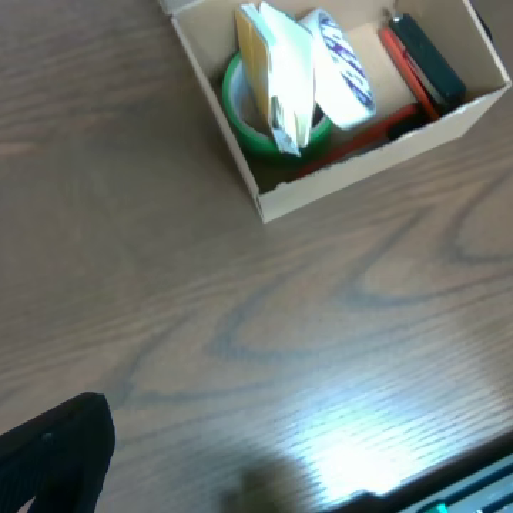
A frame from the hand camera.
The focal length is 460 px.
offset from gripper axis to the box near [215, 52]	left by 8 cm and up by 6 cm
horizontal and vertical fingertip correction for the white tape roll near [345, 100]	right by 2 cm and up by 3 cm
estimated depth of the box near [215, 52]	36 cm
